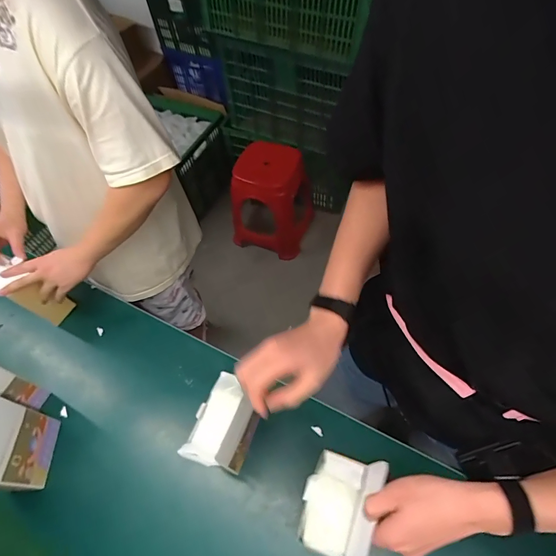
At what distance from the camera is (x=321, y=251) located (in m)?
1.91

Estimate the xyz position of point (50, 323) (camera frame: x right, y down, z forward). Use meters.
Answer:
(-0.537, 0.108, 0.848)

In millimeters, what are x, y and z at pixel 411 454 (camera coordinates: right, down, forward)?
(243, 321, 652)

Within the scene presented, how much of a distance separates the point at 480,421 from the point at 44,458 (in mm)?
744

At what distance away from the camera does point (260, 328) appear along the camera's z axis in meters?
1.74

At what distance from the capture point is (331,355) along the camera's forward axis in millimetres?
450

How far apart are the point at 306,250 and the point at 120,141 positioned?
4.499 ft

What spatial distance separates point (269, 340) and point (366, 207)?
0.701ft

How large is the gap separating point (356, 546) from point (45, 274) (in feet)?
2.34

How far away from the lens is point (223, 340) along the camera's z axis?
1.65m

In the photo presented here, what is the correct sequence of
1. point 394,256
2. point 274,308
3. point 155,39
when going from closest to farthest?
point 394,256
point 274,308
point 155,39

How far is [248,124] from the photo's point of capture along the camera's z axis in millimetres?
1619

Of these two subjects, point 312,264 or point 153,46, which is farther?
point 153,46

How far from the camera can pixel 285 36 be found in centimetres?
124.7

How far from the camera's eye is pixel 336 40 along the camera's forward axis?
118.4cm

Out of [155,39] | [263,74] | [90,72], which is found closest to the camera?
[90,72]

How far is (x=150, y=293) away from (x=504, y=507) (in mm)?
833

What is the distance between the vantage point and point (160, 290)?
954 millimetres

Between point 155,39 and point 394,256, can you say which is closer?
point 394,256

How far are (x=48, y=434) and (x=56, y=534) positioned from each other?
16.8 centimetres

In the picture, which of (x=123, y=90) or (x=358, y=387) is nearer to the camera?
(x=123, y=90)

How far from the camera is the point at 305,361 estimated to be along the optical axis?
43.4 centimetres

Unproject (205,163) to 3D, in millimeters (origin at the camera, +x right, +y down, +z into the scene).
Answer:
(-371, -586, 1839)
